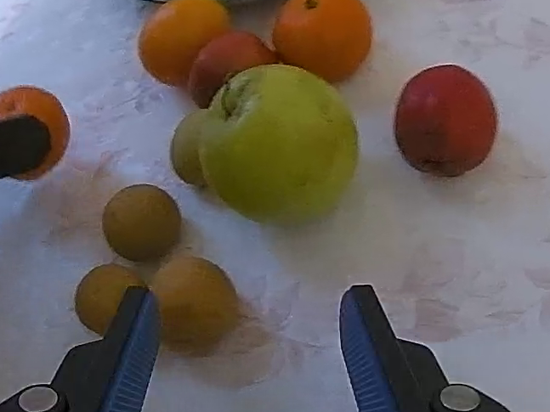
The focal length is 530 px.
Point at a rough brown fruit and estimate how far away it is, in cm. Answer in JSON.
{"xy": [140, 222], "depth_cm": 15.6}
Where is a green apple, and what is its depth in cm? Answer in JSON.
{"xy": [277, 137], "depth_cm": 13.0}
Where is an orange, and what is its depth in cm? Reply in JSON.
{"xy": [325, 33], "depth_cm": 16.9}
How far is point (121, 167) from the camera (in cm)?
19.7
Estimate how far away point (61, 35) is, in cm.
26.2
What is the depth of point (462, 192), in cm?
15.0
